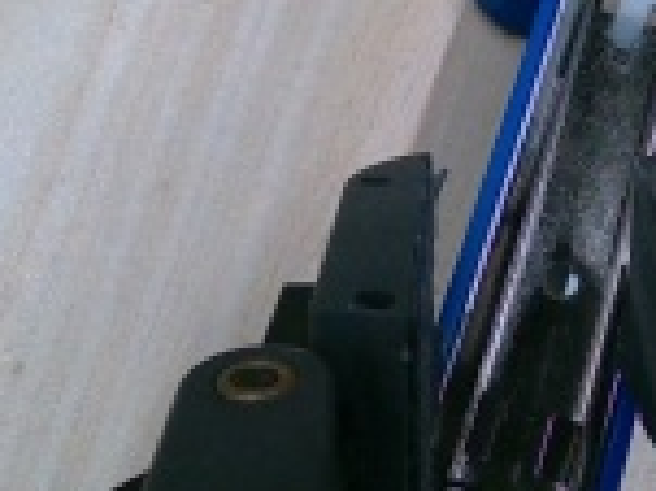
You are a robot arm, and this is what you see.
How much distance separates the camera from point [141, 436]? Tell me briefly. -> The range from the camera to point [141, 436] is 14.1 cm.
Find how much deeper point [323, 210] is than point [510, 401] in this image. Use a full sentence. -> The depth gap between point [510, 401] and the farther point [323, 210] is 5.2 cm.
Tell me the distance from the camera to point [549, 15]. Tell me briefly. -> The z-distance from the camera to point [549, 15] is 11.2 cm.
Which one's nearer, point [623, 23] or point [54, 6]? Use a full sentence. -> Of point [623, 23] and point [54, 6], the shallower in depth is point [623, 23].
Camera-to-point [406, 371] range? Tell me briefly. -> In camera coordinates, point [406, 371] has a depth of 7.7 cm.
